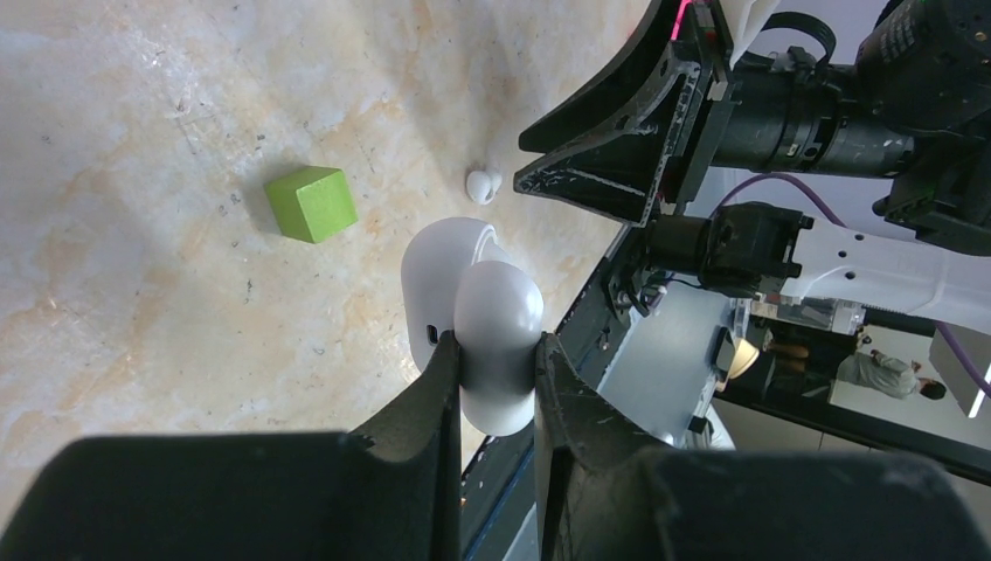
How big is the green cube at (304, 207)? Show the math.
True span ≈ 3.4 cm
Endpoints: (276, 219), (348, 190)
Span in the image = sqrt((348 - 276)^2 + (219 - 190)^2) = 78 px
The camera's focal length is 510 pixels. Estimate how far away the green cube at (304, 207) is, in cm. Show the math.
Distance from the camera = focal length * true span / span in the image = 510 * 3.4 / 78 = 22.2 cm
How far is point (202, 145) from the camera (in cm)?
19.7
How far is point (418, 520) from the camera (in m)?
0.060
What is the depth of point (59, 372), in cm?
17.6
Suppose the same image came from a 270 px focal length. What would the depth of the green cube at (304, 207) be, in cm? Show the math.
Distance from the camera = focal length * true span / span in the image = 270 * 3.4 / 78 = 11.8 cm
